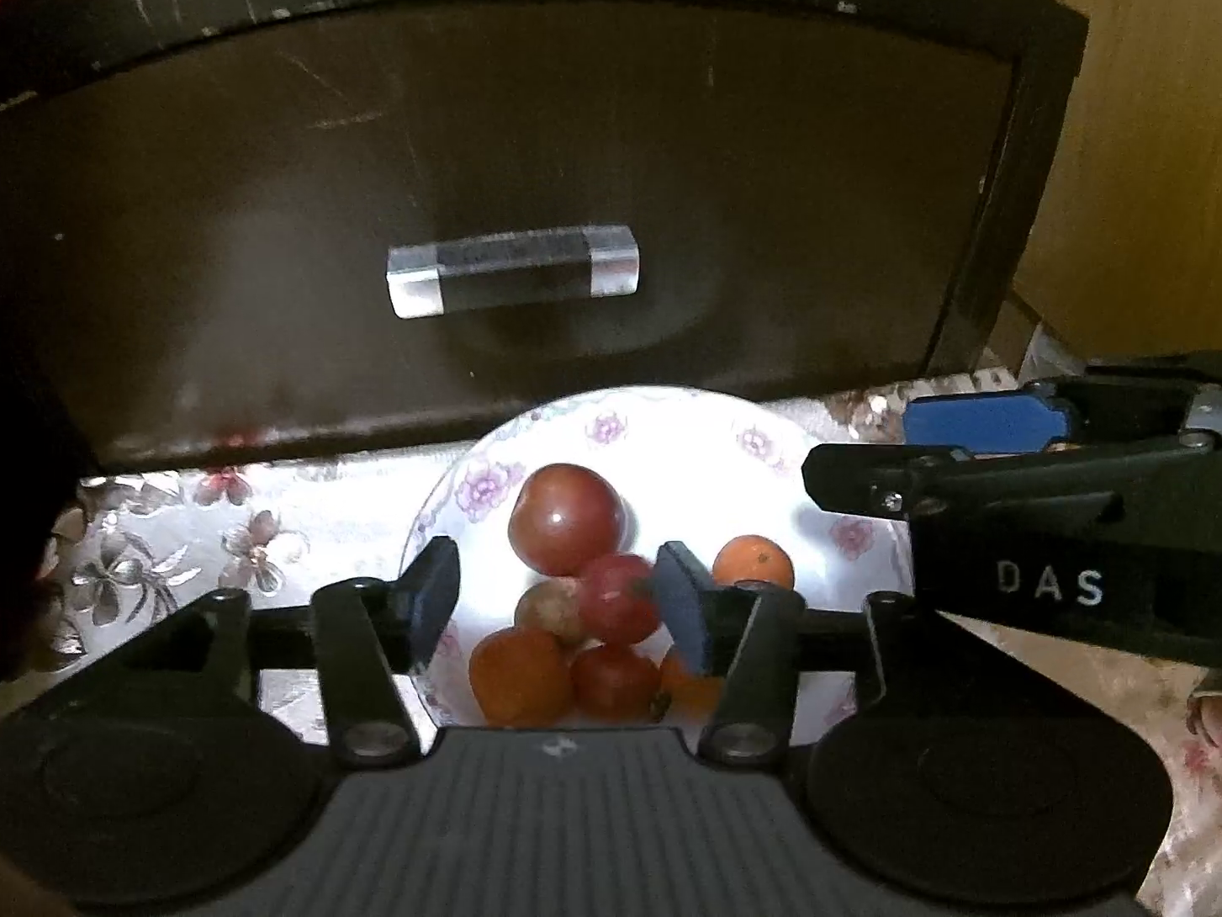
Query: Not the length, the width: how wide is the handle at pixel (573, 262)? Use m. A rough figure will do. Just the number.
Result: 0.03
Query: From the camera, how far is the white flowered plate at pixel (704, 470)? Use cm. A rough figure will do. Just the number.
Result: 26
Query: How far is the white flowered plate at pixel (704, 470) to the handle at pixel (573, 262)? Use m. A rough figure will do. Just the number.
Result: 0.10
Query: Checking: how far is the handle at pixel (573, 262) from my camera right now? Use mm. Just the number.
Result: 214
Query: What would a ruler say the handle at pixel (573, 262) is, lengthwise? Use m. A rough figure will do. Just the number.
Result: 0.09
